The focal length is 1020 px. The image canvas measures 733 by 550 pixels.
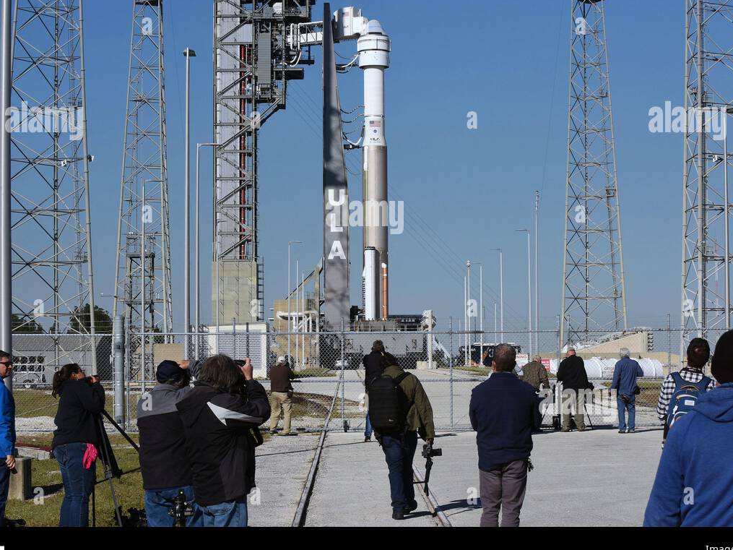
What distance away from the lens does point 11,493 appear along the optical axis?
14.4 m

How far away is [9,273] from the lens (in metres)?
13.7

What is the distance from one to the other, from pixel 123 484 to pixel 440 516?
5.57 metres

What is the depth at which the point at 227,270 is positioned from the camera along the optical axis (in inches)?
2445

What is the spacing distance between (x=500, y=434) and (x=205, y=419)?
2.71 metres

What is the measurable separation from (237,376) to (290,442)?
48.3 feet

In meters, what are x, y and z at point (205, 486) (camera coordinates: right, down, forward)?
(-1.19, 1.56, 7.55)

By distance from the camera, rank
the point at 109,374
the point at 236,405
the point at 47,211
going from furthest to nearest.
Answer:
the point at 109,374 → the point at 47,211 → the point at 236,405

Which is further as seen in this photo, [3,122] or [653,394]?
[653,394]

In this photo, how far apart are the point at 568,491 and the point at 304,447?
819 cm

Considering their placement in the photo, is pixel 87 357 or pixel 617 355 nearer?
pixel 87 357

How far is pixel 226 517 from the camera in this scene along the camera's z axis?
7.54 m

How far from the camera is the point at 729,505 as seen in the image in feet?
14.8

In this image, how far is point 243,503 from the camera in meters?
7.64

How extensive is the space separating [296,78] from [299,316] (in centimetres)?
1493

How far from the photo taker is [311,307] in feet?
218

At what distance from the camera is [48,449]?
788 inches

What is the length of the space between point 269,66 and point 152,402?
55329mm

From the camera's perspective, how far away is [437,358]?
74.2 meters

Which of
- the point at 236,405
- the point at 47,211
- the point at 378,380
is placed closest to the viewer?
the point at 236,405

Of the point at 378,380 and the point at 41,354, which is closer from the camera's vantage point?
the point at 378,380

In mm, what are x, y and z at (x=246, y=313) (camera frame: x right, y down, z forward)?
(-7281, 2321, 61756)

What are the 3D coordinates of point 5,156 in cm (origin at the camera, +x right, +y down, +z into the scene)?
(-507, -166, 1421)
